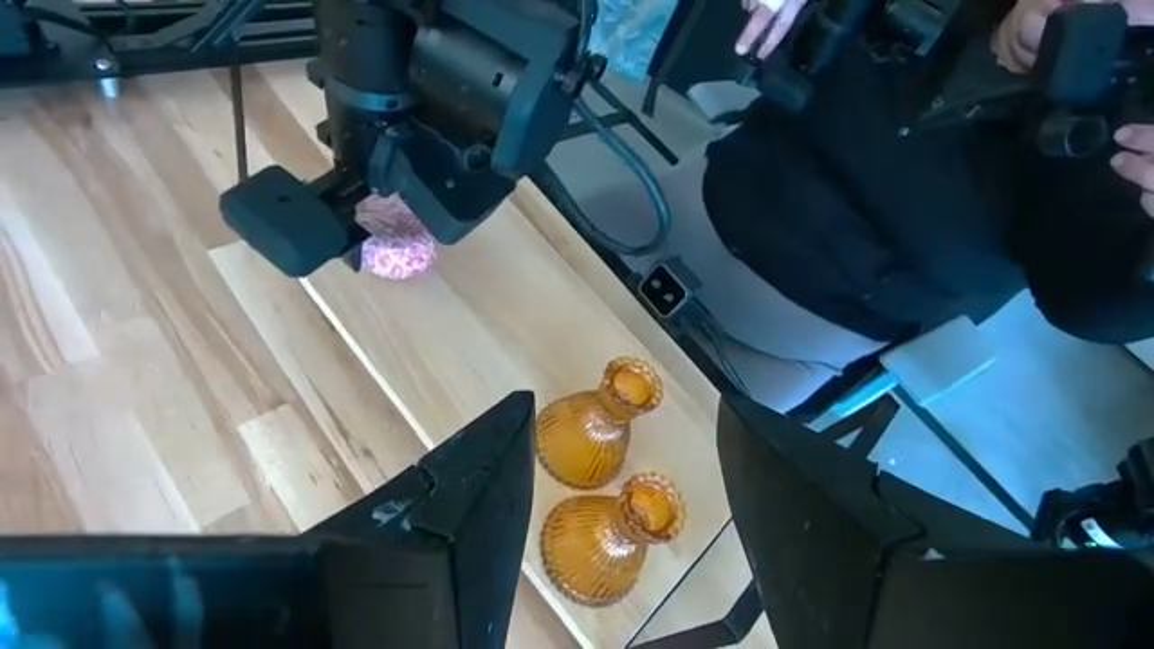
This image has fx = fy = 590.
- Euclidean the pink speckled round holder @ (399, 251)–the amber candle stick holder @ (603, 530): 228 mm.
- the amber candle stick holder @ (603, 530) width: 60 mm.
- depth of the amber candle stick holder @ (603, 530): 349 mm.
